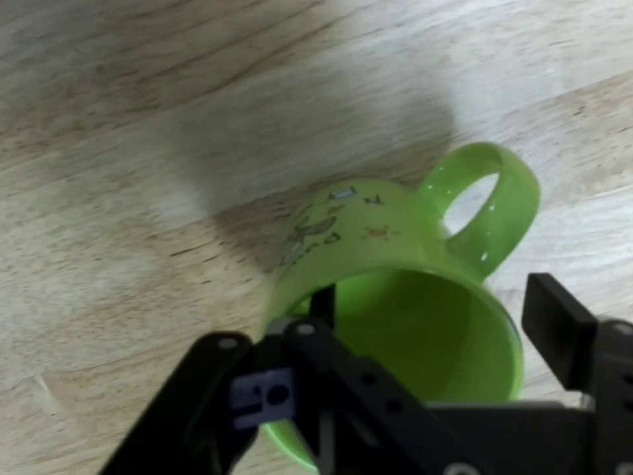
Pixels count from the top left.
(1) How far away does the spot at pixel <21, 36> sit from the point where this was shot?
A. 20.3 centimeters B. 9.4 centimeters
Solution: A. 20.3 centimeters
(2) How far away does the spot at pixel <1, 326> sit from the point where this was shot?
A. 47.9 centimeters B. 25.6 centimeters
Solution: B. 25.6 centimeters
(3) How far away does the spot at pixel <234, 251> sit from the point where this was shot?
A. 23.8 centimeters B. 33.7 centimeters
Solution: A. 23.8 centimeters
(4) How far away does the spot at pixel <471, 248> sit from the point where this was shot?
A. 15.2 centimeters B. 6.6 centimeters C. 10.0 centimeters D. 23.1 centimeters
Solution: A. 15.2 centimeters
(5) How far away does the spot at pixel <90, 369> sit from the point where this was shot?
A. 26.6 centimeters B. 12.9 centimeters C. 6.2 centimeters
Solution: A. 26.6 centimeters
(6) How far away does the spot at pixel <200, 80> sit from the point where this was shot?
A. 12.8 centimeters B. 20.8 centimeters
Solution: B. 20.8 centimeters
